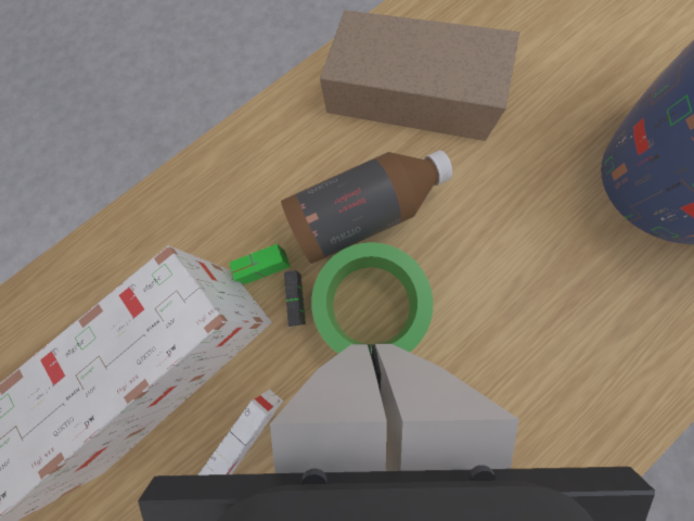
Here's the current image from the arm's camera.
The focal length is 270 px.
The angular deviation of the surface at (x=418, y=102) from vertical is 0°.
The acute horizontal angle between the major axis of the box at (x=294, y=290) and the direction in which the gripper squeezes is 83°.
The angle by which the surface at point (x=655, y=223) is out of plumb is 18°.
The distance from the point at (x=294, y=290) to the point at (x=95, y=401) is 15.5 centimetres.
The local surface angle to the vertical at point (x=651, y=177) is 11°.
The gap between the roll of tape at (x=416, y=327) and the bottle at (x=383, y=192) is 0.6 centimetres.
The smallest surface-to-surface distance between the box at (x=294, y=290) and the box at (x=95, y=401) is 2.2 centimetres.
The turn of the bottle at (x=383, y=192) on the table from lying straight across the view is 24°.
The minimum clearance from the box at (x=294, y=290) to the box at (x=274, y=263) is 0.8 centimetres.
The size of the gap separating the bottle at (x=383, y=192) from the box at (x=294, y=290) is 1.7 centimetres.
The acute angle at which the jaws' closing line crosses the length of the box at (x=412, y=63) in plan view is 16°.
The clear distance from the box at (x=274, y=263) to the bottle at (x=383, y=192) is 2.3 centimetres.
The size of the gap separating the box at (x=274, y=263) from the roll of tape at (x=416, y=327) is 4.2 centimetres.
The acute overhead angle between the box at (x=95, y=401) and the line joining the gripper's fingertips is 41°.
